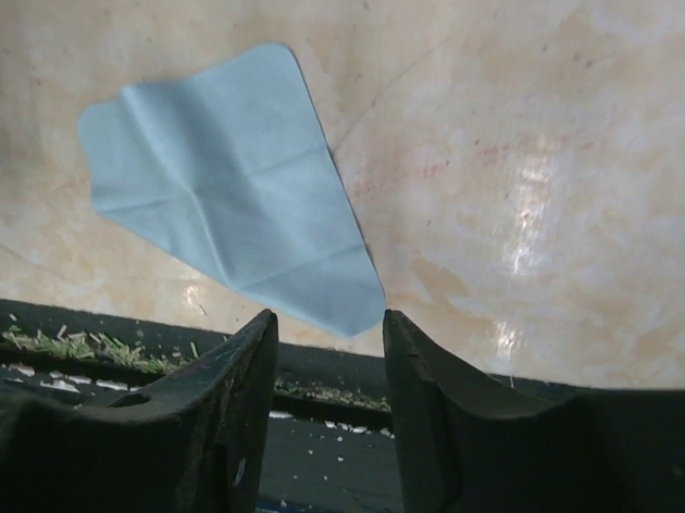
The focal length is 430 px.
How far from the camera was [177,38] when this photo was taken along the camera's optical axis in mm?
190

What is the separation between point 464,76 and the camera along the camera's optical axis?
0.573 feet

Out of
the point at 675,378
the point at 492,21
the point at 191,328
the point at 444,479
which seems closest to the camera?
the point at 444,479

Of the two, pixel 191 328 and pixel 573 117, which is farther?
pixel 191 328

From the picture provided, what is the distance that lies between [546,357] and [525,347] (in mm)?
11

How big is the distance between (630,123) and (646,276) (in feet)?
0.214

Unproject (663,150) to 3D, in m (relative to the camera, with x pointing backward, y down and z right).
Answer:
(-0.169, -0.042, 0.129)

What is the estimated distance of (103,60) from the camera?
19.9 cm

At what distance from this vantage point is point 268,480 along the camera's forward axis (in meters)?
0.240

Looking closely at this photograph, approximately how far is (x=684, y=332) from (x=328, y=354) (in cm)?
16.3

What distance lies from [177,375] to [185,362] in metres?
0.179

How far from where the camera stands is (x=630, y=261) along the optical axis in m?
0.181

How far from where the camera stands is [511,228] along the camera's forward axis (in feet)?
0.611

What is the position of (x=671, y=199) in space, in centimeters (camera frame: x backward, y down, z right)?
(-17.2, -2.3, 13.5)

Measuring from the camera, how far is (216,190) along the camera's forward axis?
0.202 meters

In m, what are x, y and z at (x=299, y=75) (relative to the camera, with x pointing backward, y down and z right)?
(-0.185, -0.079, -0.019)

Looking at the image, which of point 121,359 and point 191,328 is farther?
point 121,359

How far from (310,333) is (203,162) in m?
0.098

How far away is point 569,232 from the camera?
182 mm

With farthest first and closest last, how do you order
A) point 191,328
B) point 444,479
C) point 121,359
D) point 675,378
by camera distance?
point 121,359
point 191,328
point 675,378
point 444,479

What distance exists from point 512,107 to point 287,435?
0.643 feet

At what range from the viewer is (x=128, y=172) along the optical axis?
210 millimetres
